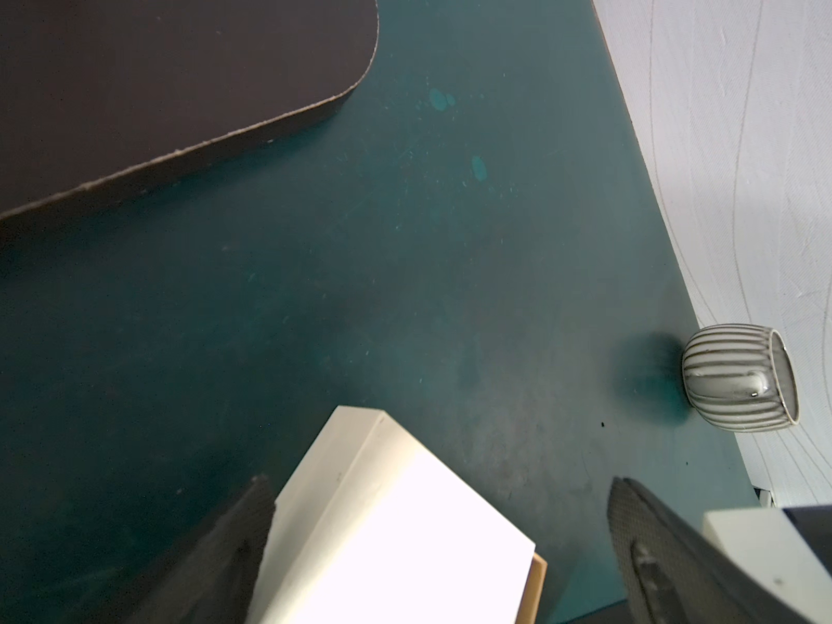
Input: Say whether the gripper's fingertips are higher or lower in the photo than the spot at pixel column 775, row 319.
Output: lower
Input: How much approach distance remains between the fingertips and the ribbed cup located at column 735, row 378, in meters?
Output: 0.183
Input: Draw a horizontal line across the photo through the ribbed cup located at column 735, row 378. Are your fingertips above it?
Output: no
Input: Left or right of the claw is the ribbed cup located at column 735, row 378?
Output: right
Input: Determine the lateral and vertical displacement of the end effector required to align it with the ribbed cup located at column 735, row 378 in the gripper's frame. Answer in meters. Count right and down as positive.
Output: (0.255, 0.105)
